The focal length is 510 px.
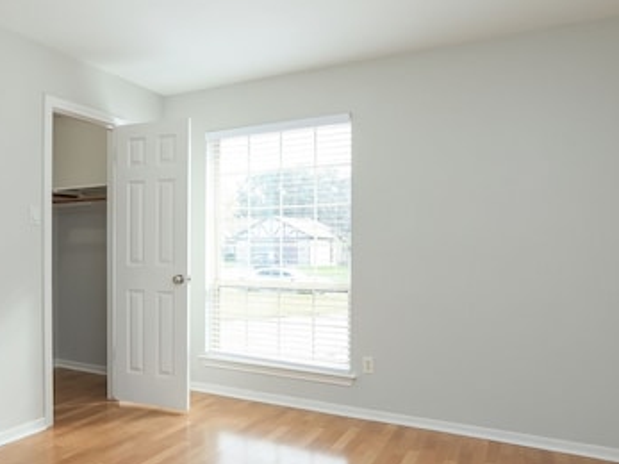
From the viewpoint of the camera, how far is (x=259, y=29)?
10.6ft

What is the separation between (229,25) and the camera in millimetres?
3160

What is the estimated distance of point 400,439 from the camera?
333cm

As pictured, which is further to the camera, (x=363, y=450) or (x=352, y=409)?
(x=352, y=409)

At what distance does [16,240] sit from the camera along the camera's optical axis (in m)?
3.03

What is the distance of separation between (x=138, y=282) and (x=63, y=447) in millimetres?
1317

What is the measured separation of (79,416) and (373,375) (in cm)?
214

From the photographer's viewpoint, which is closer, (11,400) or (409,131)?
(11,400)

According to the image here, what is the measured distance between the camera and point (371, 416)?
371 centimetres

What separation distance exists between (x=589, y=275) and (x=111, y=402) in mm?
3401

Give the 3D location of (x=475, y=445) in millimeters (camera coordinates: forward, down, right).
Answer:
(3318, 1330, 1004)

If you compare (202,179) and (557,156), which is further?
(202,179)

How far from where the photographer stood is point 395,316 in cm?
370

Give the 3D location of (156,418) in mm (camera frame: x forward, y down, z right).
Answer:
(3488, 1333, -1101)

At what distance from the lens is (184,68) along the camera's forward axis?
12.7 feet

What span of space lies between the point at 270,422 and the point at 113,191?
212cm

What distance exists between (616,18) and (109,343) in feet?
13.1

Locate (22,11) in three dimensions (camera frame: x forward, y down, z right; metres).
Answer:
(2.80, -1.27, -1.66)

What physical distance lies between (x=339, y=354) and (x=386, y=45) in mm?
2189

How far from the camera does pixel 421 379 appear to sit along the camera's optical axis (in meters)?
3.61

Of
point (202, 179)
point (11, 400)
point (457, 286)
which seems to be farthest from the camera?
point (202, 179)

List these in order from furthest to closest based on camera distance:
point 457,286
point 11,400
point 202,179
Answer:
point 202,179 > point 457,286 > point 11,400

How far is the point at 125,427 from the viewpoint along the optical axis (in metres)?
3.27
